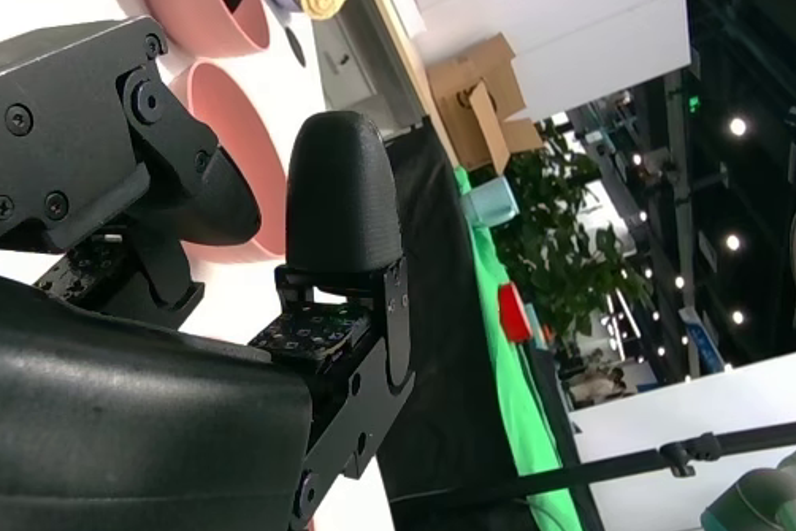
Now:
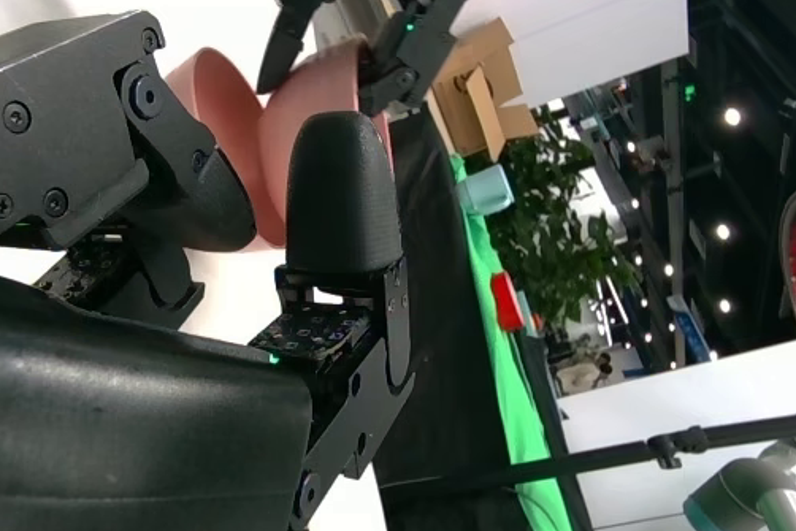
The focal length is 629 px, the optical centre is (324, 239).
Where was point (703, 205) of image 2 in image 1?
[711, 216]
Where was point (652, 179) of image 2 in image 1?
[659, 191]
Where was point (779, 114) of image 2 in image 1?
[785, 124]
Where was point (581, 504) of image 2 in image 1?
[596, 519]
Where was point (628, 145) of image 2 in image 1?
[634, 157]
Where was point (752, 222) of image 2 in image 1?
[762, 232]
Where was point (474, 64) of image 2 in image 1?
[477, 79]
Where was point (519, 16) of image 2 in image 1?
[519, 31]
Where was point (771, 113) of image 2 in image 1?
[777, 122]
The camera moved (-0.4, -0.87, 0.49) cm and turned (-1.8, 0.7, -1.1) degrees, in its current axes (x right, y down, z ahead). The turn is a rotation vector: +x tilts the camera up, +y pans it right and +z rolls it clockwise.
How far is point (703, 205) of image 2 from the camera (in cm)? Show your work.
Same point in image 1: (711, 216)
Lens distortion: small
Corrected for the turn = (711, 216) rotated by (1.8, -0.7, 1.1) degrees = (702, 204)
Disparity in x = 702 − 703 = -1 px, too small to triangulate
Depth ≈ 422.7 cm
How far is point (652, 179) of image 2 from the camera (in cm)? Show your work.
Same point in image 1: (659, 191)
Lens distortion: small
Corrected for the turn = (659, 191) rotated by (1.8, -0.7, 1.1) degrees = (651, 178)
Disparity in x = 651 − 652 = -1 px, too small to triangulate
Depth ≈ 424.8 cm
